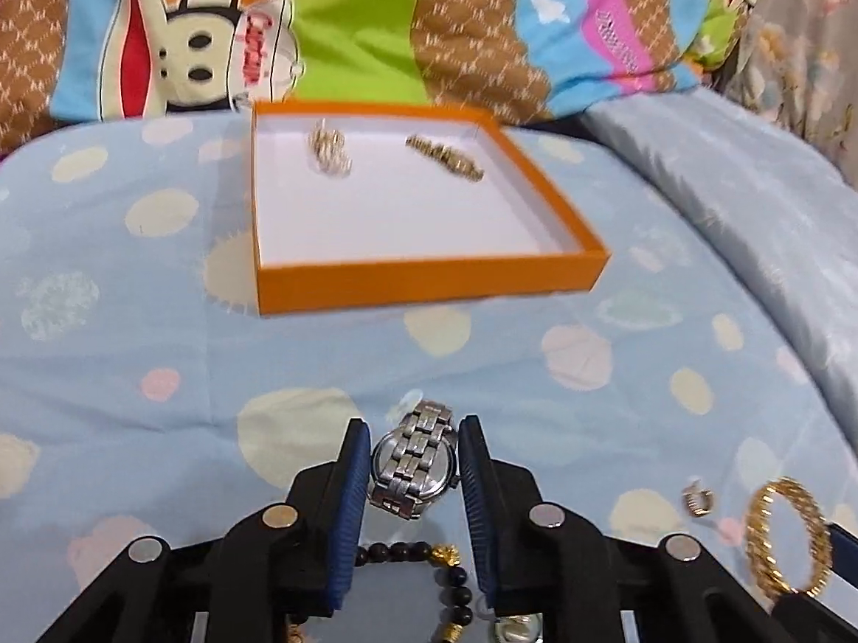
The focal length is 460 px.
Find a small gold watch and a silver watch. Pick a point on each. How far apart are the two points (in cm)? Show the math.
Small gold watch: at (445, 160), depth ≈ 35.4 cm
Silver watch: at (416, 468), depth ≈ 11.9 cm
Gap across the image ≈ 16.8 cm
Depth gap = 35.4 − 11.9 = 23.5 cm
Straight-line distance = √(gap across the image² + depth gap²) = √(16.8² + 23.5²) = 28.9 cm
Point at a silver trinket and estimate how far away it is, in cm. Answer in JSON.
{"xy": [516, 634], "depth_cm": 13.6}
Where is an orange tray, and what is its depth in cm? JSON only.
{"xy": [427, 278], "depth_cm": 22.8}
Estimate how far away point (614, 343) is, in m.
0.252
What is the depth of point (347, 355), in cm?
21.1
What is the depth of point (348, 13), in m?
0.407
